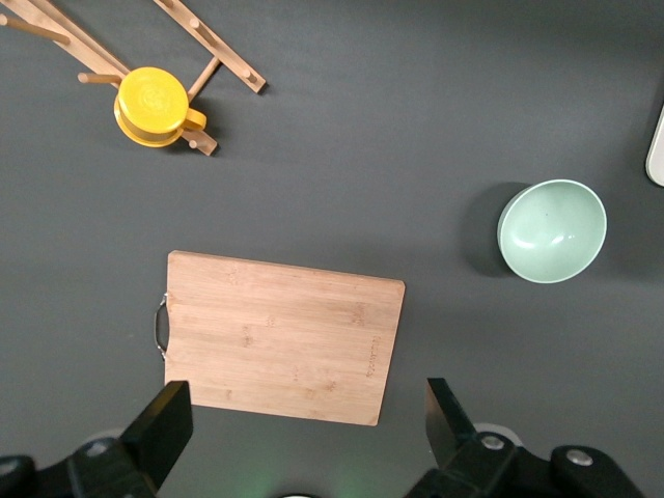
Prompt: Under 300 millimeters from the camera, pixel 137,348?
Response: No.

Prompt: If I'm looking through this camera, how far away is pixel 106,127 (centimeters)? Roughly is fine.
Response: 52 centimeters.

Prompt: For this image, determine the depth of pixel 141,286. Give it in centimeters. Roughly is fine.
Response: 58 centimeters.

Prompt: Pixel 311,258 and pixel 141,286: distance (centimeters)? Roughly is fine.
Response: 25 centimeters.

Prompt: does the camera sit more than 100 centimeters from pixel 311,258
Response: No.

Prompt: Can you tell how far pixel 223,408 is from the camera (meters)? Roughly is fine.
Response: 0.63 meters.

